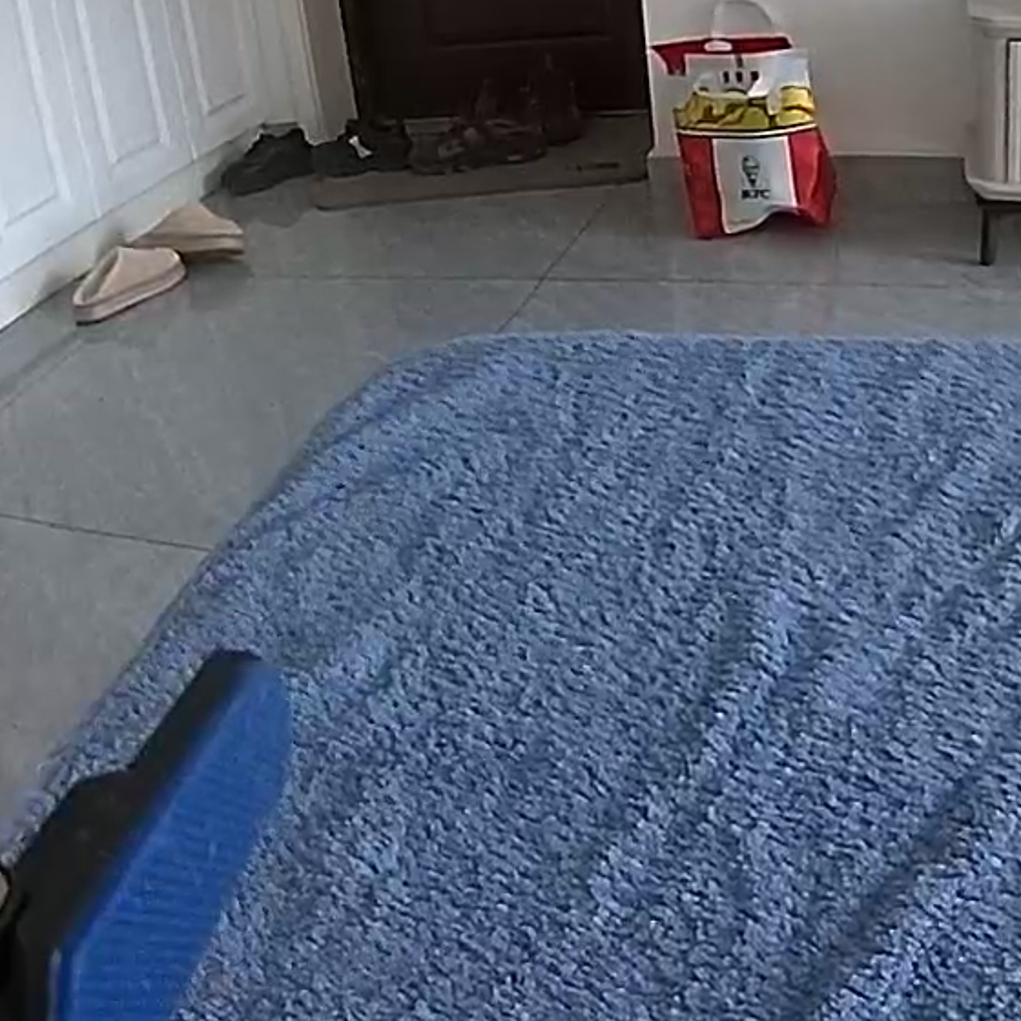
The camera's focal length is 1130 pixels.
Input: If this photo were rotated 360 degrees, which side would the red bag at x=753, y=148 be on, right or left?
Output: Right
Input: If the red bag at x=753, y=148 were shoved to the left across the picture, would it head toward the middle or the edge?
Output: The middle
